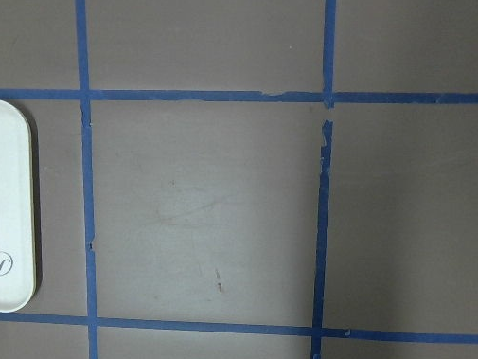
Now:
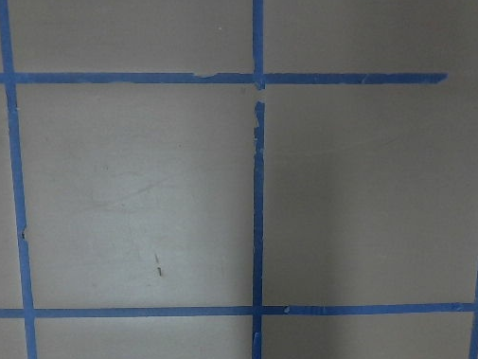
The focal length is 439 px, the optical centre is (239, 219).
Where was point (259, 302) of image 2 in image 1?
[319, 324]
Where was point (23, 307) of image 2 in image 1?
[87, 315]
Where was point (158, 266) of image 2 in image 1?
[219, 282]
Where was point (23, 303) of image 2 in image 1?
[87, 311]
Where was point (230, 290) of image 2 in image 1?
[289, 309]
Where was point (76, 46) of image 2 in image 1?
[149, 65]
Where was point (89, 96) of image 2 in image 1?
[159, 113]
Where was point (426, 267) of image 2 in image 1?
out of view
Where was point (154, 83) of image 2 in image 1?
[223, 101]
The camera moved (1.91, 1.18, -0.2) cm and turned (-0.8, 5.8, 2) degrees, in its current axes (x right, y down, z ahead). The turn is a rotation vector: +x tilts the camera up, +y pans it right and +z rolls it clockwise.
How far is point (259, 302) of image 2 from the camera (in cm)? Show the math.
In image 1: (319, 324)
Lens distortion: small
Without the rotation = (319, 324) rotated by (0.8, -5.8, -2) degrees = (277, 314)
Disparity in x = 277 - 259 = 18 px
Pixels from centre = 277 - 239 = 38 px
Depth = (focal length * move right - pixels from centre * move ahead) / disparity = (439 * 1.91 - 38 * (-0.2)) / 18 = (838.49 - (-7.6)) / 18 = 846.09 / 18 = 47.0 cm
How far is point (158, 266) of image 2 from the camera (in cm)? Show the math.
In image 1: (219, 282)
Lens distortion: small
Without the rotation = (219, 282) rotated by (0.8, -5.8, -2) degrees = (176, 278)
Disparity in x = 176 - 158 = 18 px
Pixels from centre = 176 - 239 = -63 px
Depth = (focal length * move right - pixels from centre * move ahead) / disparity = (439 * 1.91 - (-63) * (-0.2)) / 18 = (838.49 - 12.6) / 18 = 825.89 / 18 = 45.9 cm
